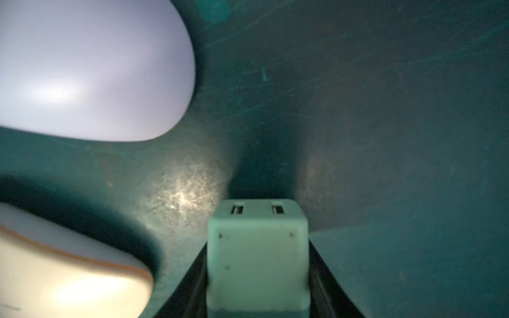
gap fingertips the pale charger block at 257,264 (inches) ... 1
